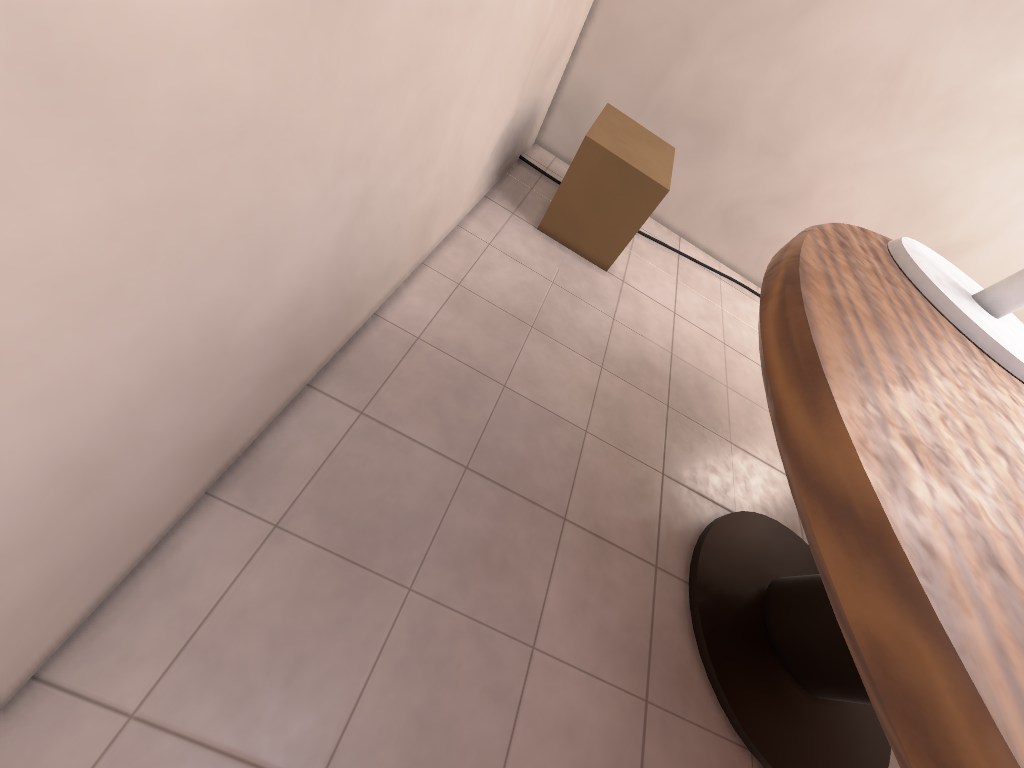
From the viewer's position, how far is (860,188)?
184.2 cm

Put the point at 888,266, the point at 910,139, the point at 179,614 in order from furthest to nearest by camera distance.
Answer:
the point at 910,139 > the point at 888,266 > the point at 179,614

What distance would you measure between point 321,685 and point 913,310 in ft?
4.059

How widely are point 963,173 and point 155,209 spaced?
2875mm

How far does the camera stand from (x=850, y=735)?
3.067ft

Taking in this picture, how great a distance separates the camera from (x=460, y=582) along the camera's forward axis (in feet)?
2.678

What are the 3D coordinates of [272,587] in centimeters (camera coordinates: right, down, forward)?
(-45.0, 38.2, 69.0)

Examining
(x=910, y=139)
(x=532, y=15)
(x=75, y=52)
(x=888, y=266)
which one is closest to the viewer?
(x=75, y=52)

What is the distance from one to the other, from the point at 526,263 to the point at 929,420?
50.95 inches

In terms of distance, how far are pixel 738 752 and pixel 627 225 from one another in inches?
65.93

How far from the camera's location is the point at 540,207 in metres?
1.803

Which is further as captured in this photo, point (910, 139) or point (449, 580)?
point (910, 139)

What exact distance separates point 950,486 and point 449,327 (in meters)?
1.076

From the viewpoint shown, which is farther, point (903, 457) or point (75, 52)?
point (903, 457)

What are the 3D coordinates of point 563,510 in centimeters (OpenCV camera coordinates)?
(14.1, 34.6, 100.4)

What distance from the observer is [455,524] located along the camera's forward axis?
87.6 cm

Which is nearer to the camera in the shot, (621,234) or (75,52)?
(75,52)

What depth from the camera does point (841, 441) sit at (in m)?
0.336

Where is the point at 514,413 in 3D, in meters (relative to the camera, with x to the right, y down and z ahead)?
(0.008, 0.089, 1.108)

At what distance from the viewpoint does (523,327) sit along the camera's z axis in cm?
131.7

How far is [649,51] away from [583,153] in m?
0.845

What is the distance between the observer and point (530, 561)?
0.899 m

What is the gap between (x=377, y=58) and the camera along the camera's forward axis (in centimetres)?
53.8
